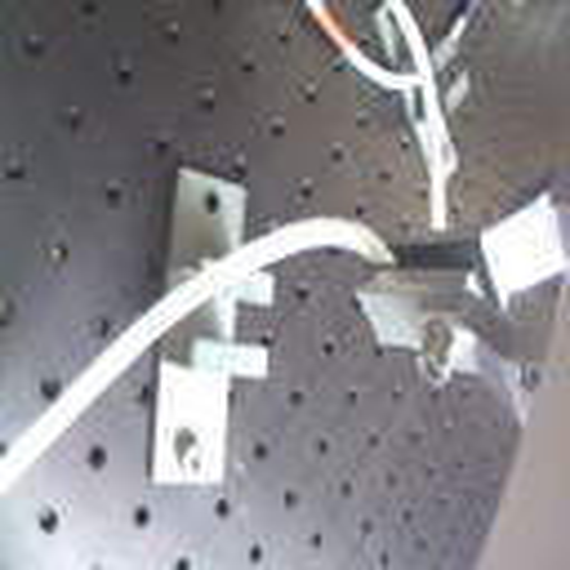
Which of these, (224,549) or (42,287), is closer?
(42,287)

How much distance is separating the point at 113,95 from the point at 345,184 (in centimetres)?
11.4

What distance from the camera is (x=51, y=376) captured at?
0.144 m

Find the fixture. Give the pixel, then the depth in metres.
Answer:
(207,322), 0.160 metres

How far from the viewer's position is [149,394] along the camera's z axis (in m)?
0.169

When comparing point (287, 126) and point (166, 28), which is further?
point (287, 126)

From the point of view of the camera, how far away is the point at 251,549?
0.638 feet

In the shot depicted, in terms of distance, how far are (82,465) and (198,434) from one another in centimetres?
4.4

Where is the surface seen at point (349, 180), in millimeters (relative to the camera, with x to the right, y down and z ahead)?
(34, -38, 226)

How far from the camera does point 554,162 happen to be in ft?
1.311

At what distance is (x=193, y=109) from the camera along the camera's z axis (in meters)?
0.177

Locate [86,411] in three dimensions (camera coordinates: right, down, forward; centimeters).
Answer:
(-6.7, 3.3, 15.0)

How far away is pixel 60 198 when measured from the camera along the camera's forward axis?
146mm

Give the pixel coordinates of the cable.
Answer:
[126,349]

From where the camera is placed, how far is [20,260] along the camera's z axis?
13.8 cm

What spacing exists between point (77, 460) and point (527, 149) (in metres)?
0.376

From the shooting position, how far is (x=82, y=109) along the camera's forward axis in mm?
151

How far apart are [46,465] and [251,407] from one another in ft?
0.274
